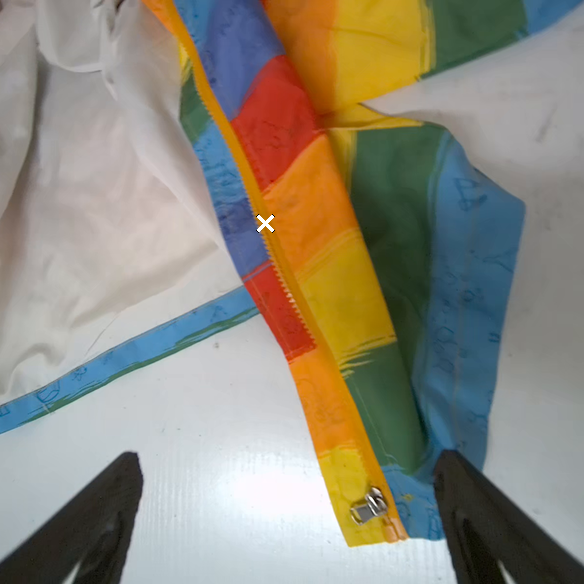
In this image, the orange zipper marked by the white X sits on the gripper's left.
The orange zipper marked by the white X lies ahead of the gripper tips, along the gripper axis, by 140 millimeters.
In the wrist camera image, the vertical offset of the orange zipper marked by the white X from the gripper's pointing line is 27 millimeters up.
